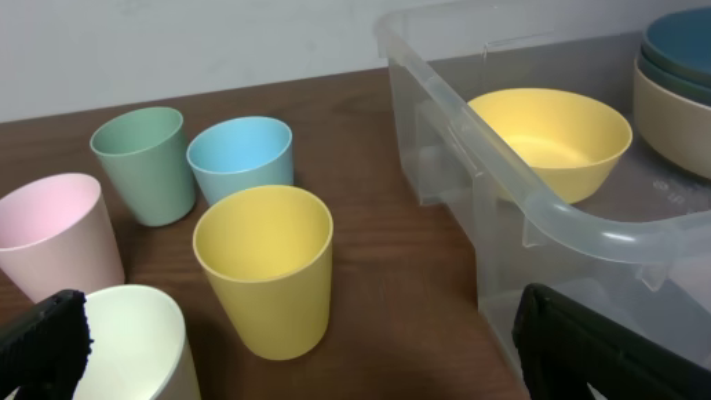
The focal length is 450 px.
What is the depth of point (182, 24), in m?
0.558
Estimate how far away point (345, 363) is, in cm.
25.9
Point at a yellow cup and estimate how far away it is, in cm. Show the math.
Position in the image: (263, 233)
Opposite edges: (259, 354), (264, 186)
Apparent size = √((264 − 259)² + (354 − 186)²) = 168 px
Real size ≈ 9.9 cm
Depth = focal length × real size / apparent size = 450 × 9.9 / 168 = 26.5 cm
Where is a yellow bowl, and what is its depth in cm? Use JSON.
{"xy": [562, 130], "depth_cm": 36.4}
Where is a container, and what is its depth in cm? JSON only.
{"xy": [627, 248], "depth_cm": 14.1}
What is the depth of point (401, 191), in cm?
38.5
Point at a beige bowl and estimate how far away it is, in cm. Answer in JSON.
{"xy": [682, 126], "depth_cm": 30.5}
